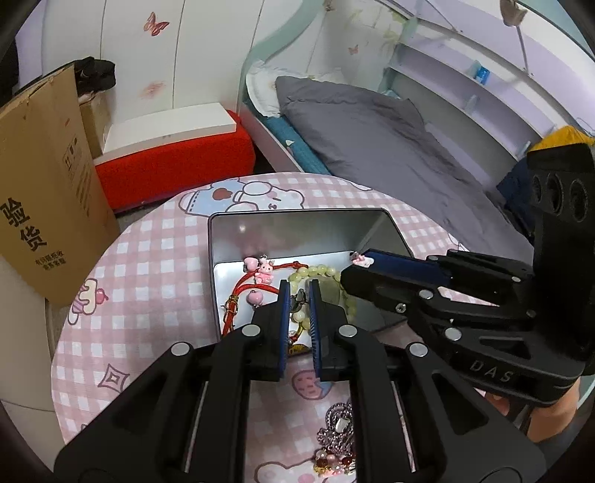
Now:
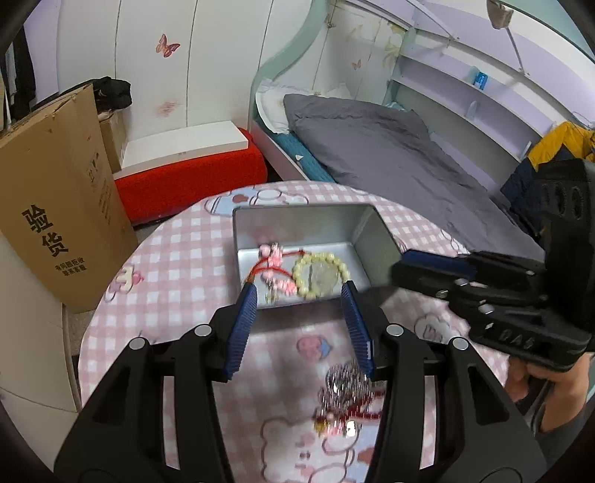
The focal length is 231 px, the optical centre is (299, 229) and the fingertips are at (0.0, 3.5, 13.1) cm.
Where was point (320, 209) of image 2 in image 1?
[321, 214]
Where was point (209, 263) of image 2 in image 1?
[183, 278]
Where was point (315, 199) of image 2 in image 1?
[312, 196]
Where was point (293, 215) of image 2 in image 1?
[287, 221]
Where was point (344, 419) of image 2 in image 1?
[347, 460]
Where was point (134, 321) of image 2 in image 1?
[100, 351]
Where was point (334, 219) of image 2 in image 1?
[337, 226]
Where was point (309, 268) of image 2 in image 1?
[305, 284]
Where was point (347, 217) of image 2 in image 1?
[354, 223]
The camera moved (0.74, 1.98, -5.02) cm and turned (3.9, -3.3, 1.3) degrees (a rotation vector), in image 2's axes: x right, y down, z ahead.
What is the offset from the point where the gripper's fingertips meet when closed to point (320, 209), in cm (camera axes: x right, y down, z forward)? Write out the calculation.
Match in image 1: (321, 214)
Lens distortion: small
Corrected for the turn = (321, 214) rotated by (-3.9, 3.3, -1.3) degrees = (334, 229)
Disparity in y = 229 - 209 = 20 px
Pixels from centre = 229 - 229 = 0 px
Depth = (focal length * move down - pixels from centre * move ahead) / disparity = (231 * 1.98 - 0 * (-5.02)) / 20 = (457.38 - 0) / 20 = 457.38 / 20 = 22.9 cm
Right of the camera = (x - centre x) * depth / focal length = (320 - 299) * 22.9 / 231 = 2.1 cm
Down from the camera = (y - centre y) * depth / focal length = (209 - 229) * 22.9 / 231 = -2.0 cm
Offset = (right, down, depth) - fingertips = (2.1, -2.0, 22.9) - (0.0, 3.5, 13.1) = (2.1, -5.5, 9.8) cm
Would the fingertips close on that exact spot? no
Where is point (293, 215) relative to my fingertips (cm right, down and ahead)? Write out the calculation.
Match in image 1: (287, 221)
Lens distortion: small
Corrected for the turn = (287, 221) rotated by (-3.9, 3.3, -1.3) degrees = (300, 237)
Disparity in y = 237 - 215 = 22 px
Pixels from centre = 237 - 229 = 8 px
Depth = (focal length * move down - pixels from centre * move ahead) / disparity = (231 * 1.98 - 8 * (-5.02)) / 22 = (457.38 - (-40.16)) / 22 = 497.54 / 22 = 22.6 cm
Right of the camera = (x - centre x) * depth / focal length = (293 - 299) * 22.6 / 231 = -0.6 cm
Down from the camera = (y - centre y) * depth / focal length = (215 - 229) * 22.6 / 231 = -1.4 cm
Offset = (right, down, depth) - fingertips = (-0.6, -1.4, 22.6) - (0.0, 3.5, 13.1) = (-0.6, -4.9, 9.5) cm
Would the fingertips close on that exact spot? no
